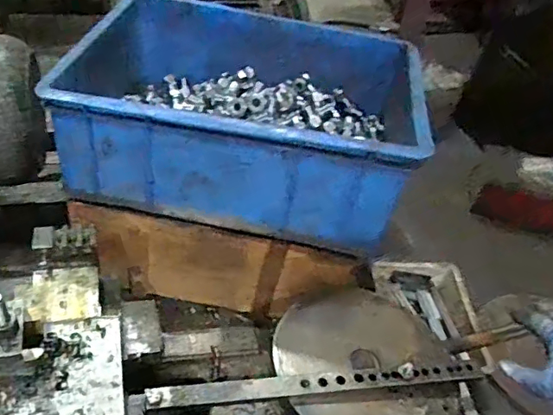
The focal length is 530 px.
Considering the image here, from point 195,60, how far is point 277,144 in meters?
0.321

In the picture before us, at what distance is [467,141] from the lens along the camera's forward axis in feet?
7.843

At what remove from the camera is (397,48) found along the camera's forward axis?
725 mm

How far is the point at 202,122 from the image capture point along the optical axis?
20.48 inches

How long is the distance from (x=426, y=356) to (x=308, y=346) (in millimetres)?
121

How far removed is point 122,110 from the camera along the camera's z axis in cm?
52.5

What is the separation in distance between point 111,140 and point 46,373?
0.253m

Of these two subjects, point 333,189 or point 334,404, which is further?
point 333,189

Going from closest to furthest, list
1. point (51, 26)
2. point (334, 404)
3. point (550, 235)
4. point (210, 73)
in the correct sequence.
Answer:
point (334, 404), point (210, 73), point (51, 26), point (550, 235)

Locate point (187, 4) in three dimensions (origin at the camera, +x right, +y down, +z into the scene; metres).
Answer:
(-0.129, -0.287, 0.750)

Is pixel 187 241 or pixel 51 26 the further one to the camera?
pixel 51 26

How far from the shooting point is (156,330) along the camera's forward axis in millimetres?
538

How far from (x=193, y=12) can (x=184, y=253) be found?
1.140ft

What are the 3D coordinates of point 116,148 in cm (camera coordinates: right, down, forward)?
(-17.6, -6.5, 56.6)

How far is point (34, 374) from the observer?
41.7cm

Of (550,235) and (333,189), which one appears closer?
(333,189)

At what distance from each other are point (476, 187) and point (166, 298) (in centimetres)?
201.6

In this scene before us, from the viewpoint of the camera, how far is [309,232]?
0.602 metres

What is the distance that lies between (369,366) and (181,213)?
262 mm

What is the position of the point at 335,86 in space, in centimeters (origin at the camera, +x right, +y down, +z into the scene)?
(8.1, -17.1, 77.9)

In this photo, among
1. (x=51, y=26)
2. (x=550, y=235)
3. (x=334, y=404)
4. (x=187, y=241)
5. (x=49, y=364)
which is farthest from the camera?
(x=550, y=235)

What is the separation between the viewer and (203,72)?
0.801 m

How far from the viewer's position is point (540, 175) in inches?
85.04
